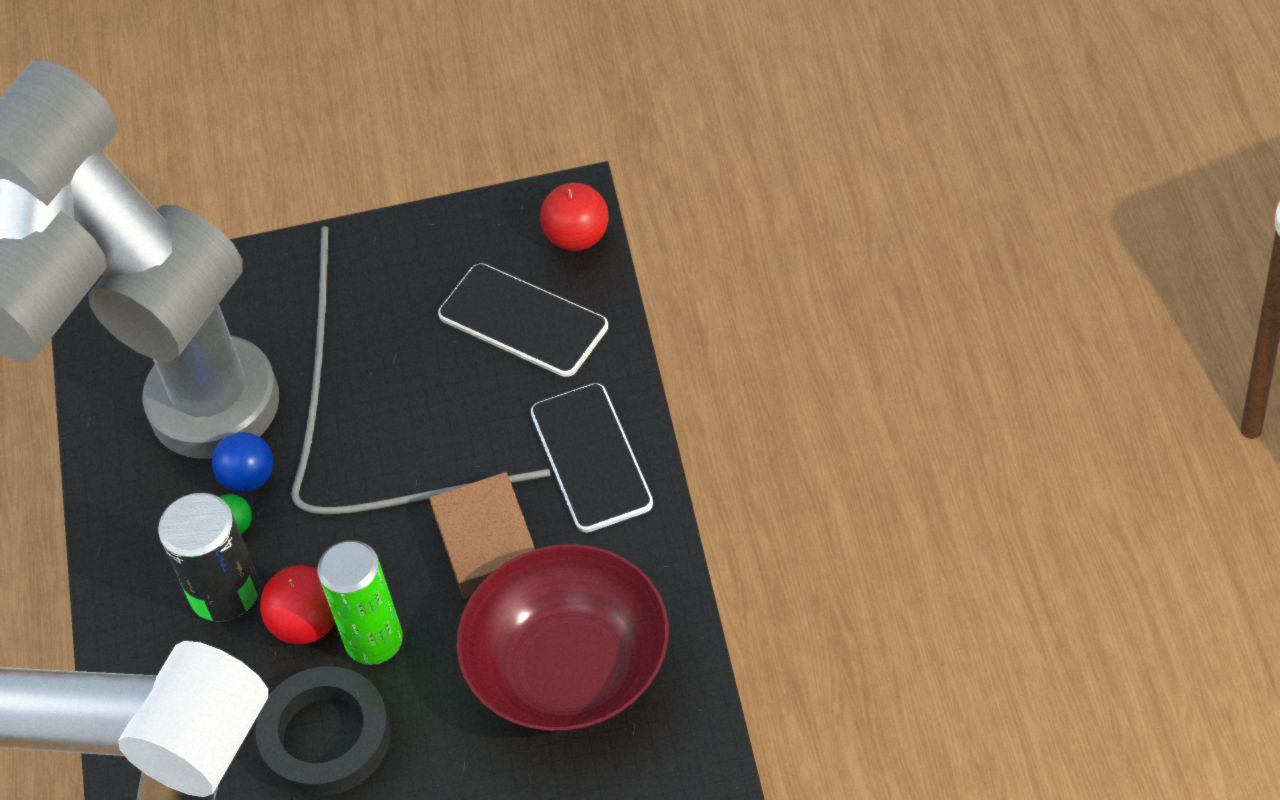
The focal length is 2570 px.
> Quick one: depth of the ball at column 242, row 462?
About 2.38 meters.
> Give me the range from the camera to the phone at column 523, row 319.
About 2.50 meters.
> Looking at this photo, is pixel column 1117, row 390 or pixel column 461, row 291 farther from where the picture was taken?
Pixel column 1117, row 390.
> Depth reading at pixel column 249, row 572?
About 2.32 meters.
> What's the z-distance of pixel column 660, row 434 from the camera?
About 2.42 meters.
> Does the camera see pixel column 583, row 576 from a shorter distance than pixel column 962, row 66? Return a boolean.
True
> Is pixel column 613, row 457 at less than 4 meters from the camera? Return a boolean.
True
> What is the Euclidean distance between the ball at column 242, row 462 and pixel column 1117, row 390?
About 1.48 meters.
